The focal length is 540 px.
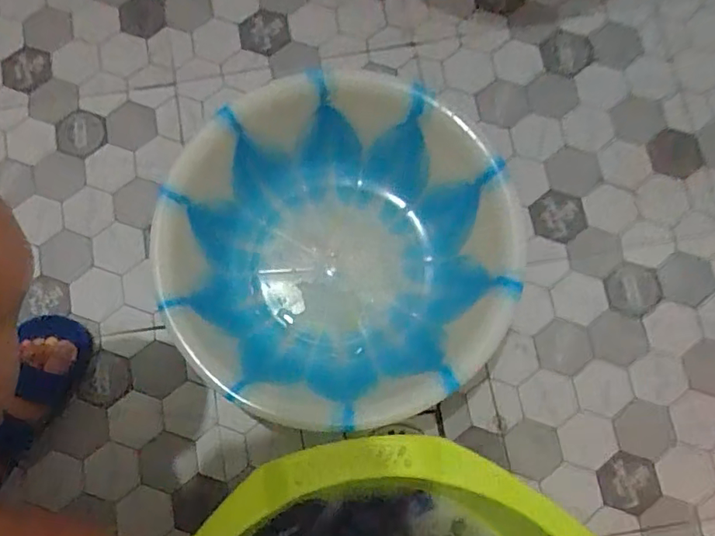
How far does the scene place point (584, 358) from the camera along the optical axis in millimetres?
606

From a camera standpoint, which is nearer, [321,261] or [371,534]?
[371,534]

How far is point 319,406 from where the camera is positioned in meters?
0.494

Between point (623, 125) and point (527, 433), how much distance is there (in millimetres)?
384

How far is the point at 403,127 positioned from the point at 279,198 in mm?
157

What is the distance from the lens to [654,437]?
1.922ft

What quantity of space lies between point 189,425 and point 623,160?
1.919 feet

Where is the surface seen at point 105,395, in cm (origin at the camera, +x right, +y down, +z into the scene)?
(-28.1, 14.3, 56.9)

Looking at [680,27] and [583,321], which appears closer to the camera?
[583,321]

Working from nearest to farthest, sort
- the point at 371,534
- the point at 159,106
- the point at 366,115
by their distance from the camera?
the point at 371,534
the point at 366,115
the point at 159,106

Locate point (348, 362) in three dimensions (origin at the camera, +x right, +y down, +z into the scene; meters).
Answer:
(-0.012, 0.105, 0.584)

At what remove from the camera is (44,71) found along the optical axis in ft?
2.229

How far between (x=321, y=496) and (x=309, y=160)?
35.7 cm

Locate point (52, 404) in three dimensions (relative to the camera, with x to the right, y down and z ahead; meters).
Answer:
(-0.325, 0.146, 0.541)

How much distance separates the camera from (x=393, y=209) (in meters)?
0.626

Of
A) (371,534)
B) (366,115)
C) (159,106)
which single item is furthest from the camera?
(159,106)

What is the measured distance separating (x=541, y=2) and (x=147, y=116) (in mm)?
525

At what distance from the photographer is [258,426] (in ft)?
1.852

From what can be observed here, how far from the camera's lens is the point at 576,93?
68.1 centimetres

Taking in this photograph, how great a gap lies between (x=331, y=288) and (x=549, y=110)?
1.095ft

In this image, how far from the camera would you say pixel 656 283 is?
63.0cm

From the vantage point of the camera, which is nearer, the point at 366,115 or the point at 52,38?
the point at 366,115

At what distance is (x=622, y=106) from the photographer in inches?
26.89
